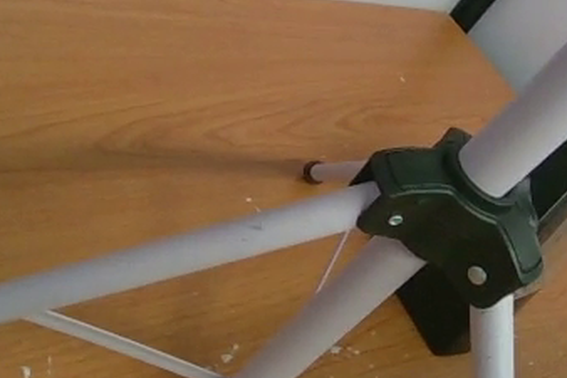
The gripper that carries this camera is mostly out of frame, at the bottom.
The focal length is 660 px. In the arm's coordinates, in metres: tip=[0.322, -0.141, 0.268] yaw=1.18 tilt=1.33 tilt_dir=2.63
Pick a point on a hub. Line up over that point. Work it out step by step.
Hub: pixel (428, 200)
Going straight down, the gripper lands: below the picture
Error right in the picture ≈ 0.062 m
Error up in the picture ≈ 0.085 m
Picture right, in the arm's axes = (cos(yaw), sin(yaw)) = (cos(1.18), sin(1.18)) = (0.381, 0.925)
Picture up, in the arm's axes = (-sin(yaw), cos(yaw)) = (-0.925, 0.381)
Move = error right × picture right + error up × picture up = 0.062 × (0.381, 0.925) + 0.085 × (-0.925, 0.381) = (-0.055, 0.090) m
Target = tip + move = (0.322, -0.141) + (-0.055, 0.090) = (0.267, -0.051) m
Length of the move = √((-0.055)² + 0.090²) = 0.105 m
Lined up already (within 0.02 m)? 0.105 ≥ 0.02, so no
